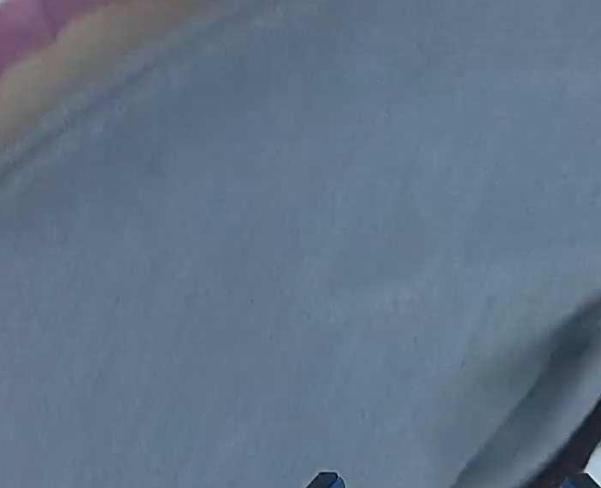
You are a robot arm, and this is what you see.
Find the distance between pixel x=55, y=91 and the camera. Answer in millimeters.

I'd say 451 millimeters.

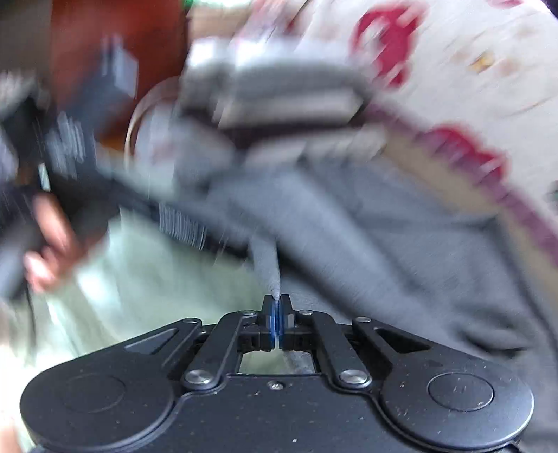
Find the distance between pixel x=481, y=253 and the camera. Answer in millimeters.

I'd say 332 millimeters.

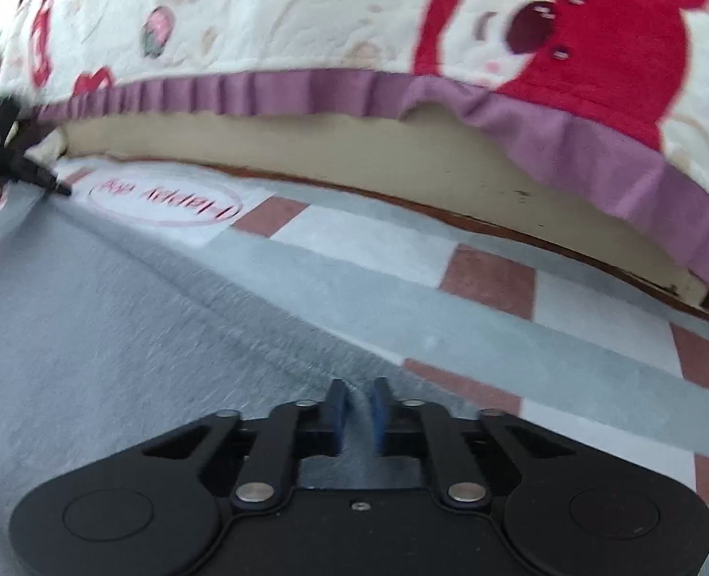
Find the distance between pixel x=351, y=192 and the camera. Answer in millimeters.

I'd say 339 millimeters.

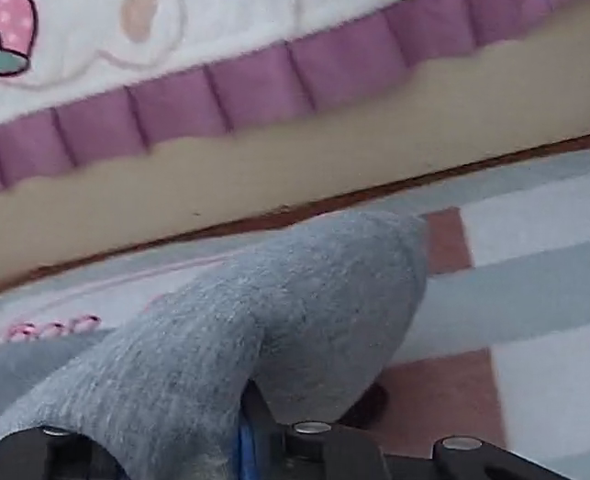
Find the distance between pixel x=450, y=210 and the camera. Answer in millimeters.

I'd say 413 millimeters.

